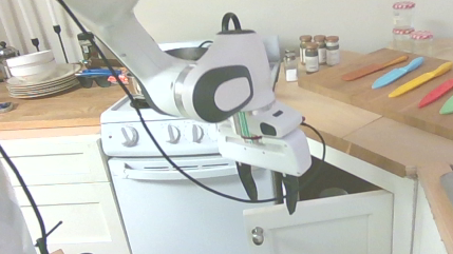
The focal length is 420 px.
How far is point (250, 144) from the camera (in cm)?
76.1
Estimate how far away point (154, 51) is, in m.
0.664
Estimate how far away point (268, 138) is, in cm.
70.6
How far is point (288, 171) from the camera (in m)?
0.726
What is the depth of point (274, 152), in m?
0.727
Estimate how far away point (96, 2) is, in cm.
47.8
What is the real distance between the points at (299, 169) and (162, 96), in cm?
25.5
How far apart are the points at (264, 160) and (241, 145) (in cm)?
5.7
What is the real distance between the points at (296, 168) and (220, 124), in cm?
18.0
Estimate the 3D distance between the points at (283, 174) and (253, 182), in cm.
10.5
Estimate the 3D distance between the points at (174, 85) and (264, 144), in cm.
19.5
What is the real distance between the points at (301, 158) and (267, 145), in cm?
6.8
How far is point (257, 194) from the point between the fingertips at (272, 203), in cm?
4.2
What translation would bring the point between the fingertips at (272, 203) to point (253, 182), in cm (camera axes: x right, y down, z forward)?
-3.8, -4.0, 1.0
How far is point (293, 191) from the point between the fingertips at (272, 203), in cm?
6.8
